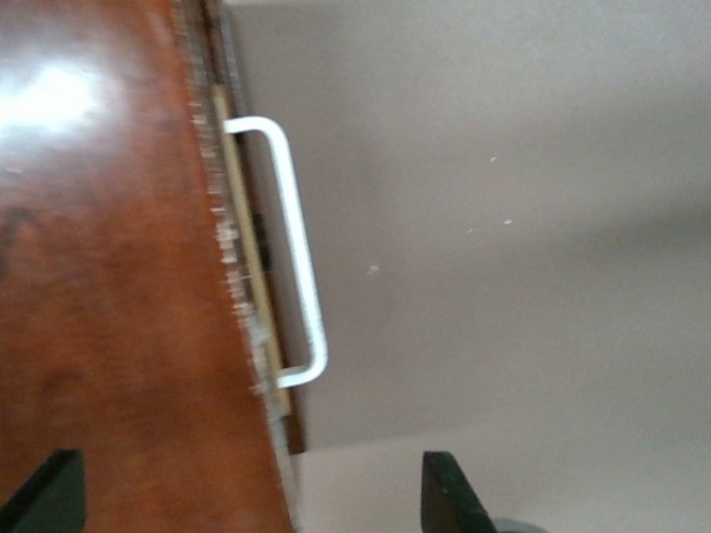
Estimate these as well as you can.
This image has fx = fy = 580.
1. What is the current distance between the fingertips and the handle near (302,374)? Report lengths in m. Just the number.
0.201
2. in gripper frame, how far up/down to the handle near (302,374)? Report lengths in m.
down: 0.026
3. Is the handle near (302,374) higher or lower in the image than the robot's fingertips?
higher
